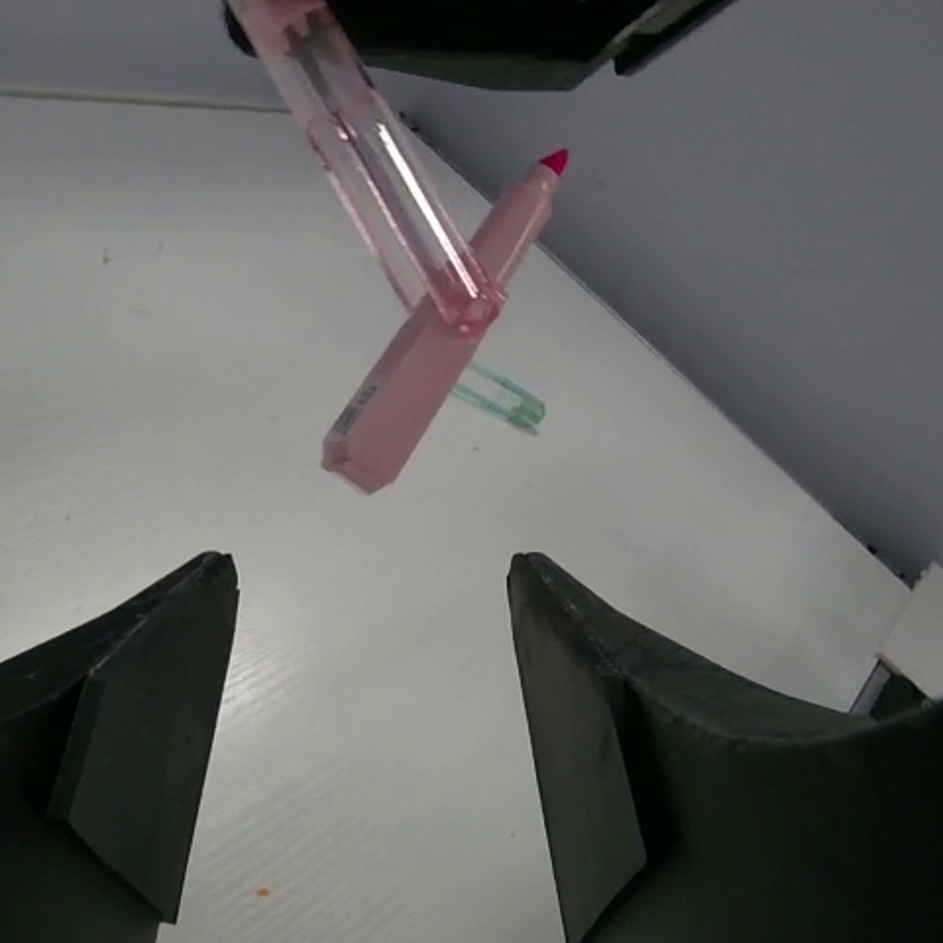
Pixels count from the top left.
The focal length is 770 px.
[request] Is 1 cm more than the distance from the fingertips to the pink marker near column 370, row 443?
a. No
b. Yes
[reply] a
